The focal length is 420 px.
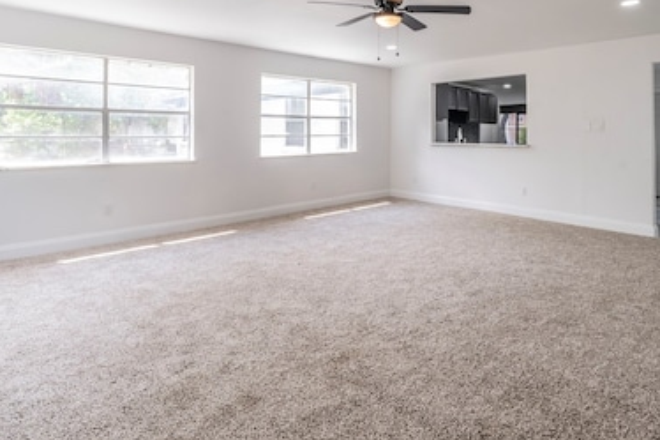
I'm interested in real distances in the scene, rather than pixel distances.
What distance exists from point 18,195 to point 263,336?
3488 millimetres

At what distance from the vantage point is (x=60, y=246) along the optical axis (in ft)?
16.6

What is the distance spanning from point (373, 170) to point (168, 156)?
11.6 ft

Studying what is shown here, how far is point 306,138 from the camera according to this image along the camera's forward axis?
22.8 ft

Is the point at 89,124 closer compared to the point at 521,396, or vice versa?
the point at 521,396

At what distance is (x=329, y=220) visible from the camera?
6187 millimetres

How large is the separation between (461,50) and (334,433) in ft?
17.9

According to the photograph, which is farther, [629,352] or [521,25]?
[521,25]

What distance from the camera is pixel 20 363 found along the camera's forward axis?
8.91ft

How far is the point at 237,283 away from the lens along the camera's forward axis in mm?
3785

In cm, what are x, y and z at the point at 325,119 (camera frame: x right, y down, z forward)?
(-2, -176, 716)

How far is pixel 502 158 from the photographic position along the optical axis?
245 inches

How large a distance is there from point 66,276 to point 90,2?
2.55 metres

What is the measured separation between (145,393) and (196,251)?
2611 mm

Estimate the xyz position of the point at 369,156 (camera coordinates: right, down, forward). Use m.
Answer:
(0.79, -1.22, 7.71)

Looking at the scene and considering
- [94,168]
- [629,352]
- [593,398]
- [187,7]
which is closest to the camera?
[593,398]

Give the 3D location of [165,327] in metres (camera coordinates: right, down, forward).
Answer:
(-1.01, 0.65, 3.03)

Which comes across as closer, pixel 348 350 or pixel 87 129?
pixel 348 350

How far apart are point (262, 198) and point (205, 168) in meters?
0.96

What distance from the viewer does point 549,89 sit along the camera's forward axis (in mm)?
5462

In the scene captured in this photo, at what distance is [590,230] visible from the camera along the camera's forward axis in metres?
5.11

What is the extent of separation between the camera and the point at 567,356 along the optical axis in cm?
230

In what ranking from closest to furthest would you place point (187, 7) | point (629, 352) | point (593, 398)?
point (593, 398) < point (629, 352) < point (187, 7)
